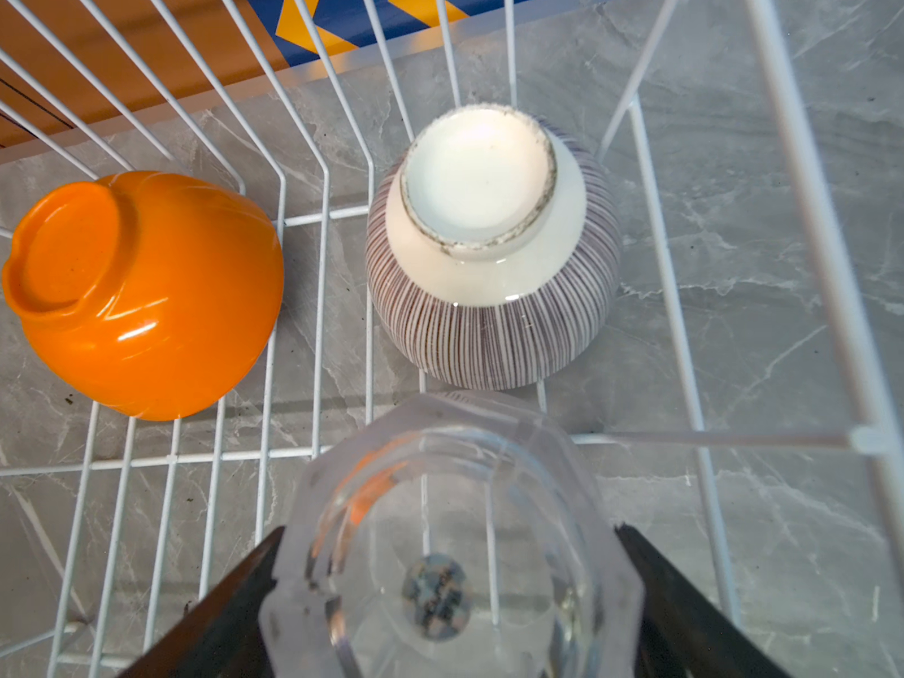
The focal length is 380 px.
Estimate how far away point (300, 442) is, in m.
0.20
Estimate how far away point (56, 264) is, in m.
0.15
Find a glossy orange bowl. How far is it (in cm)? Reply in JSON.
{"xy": [143, 274], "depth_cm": 14.7}
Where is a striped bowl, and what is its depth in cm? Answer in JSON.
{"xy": [492, 229], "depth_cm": 11.5}
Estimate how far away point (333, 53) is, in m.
0.28
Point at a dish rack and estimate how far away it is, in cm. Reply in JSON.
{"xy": [873, 439], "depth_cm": 5.9}
